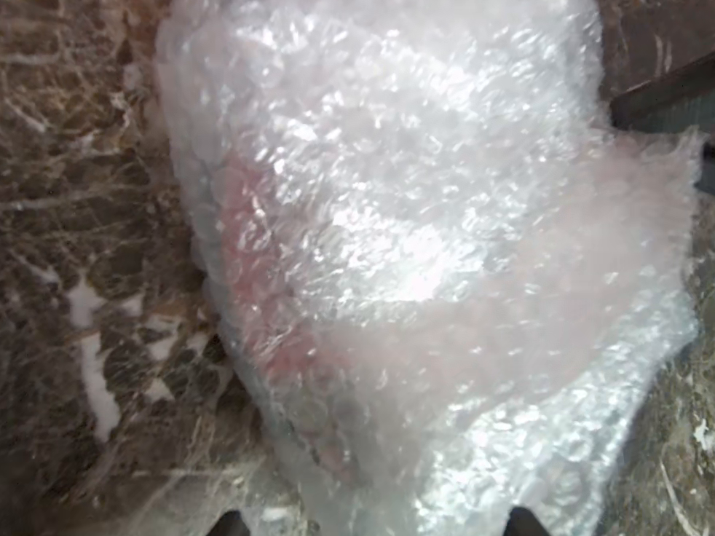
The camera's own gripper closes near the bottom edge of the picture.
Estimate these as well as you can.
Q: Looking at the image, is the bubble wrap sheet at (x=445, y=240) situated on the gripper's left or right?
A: right
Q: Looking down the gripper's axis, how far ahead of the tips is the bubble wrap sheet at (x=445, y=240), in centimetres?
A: 6.2
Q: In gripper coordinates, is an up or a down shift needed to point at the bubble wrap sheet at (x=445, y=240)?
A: up
